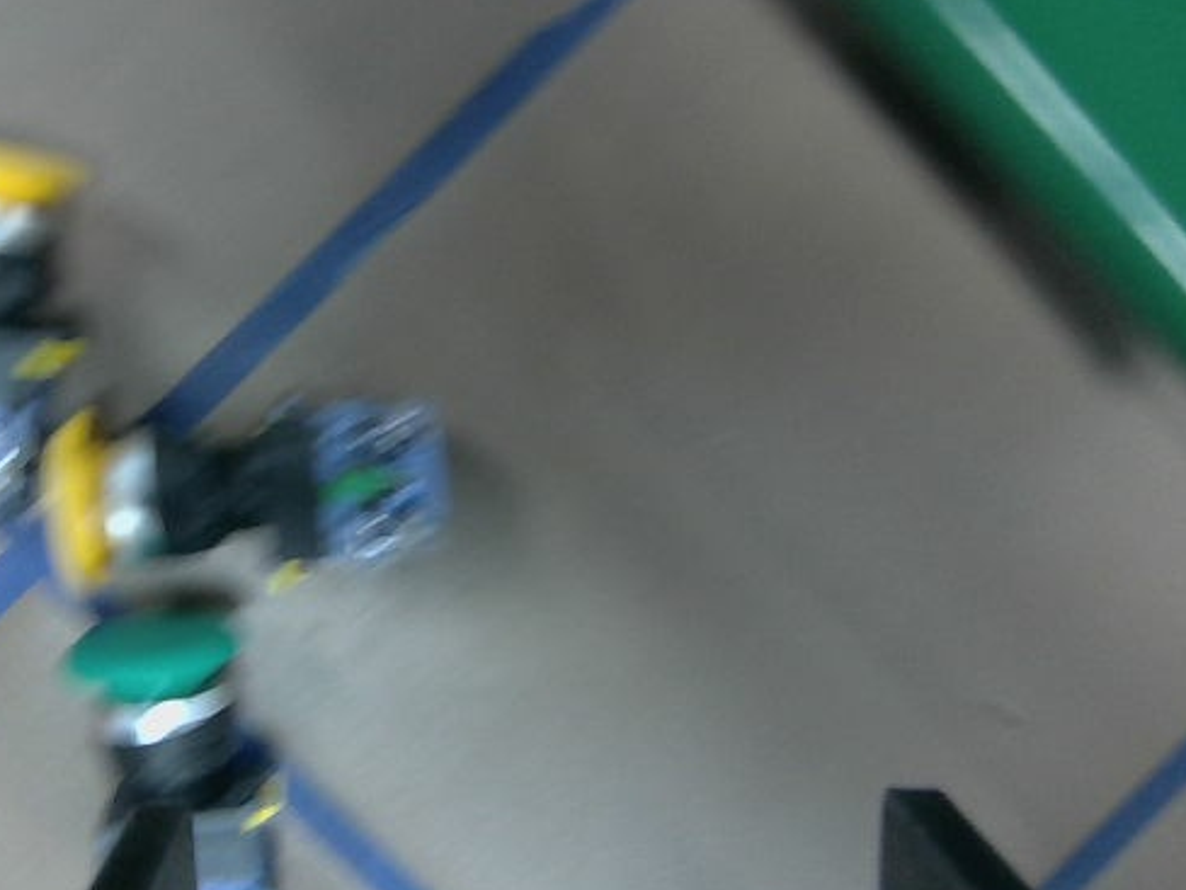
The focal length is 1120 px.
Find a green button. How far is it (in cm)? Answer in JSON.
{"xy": [154, 670], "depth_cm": 25.5}
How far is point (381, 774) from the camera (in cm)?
27.2
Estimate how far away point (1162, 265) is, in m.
0.207
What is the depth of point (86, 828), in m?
0.267
